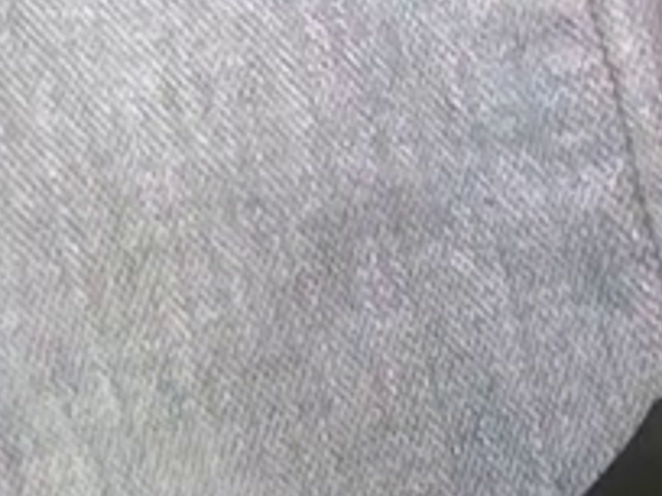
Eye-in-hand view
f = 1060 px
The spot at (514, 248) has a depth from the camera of 12 centimeters.
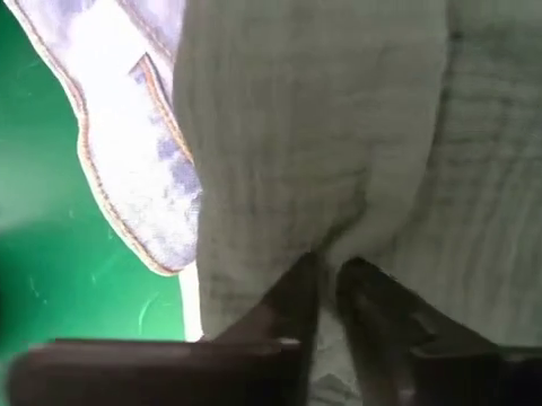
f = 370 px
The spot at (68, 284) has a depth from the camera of 20 centimeters.
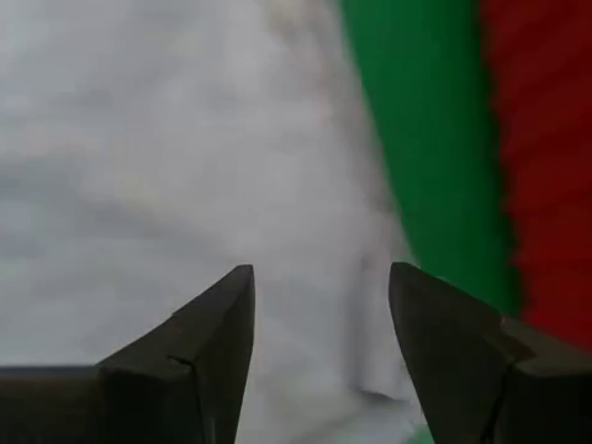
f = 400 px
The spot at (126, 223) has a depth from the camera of 19 centimeters.
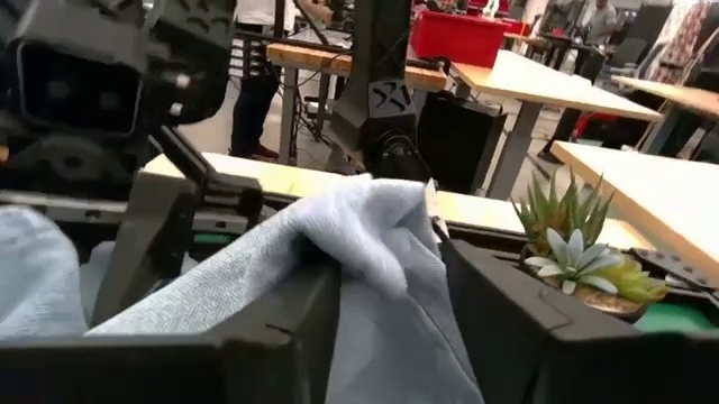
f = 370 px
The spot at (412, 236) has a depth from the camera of 11 centimeters.
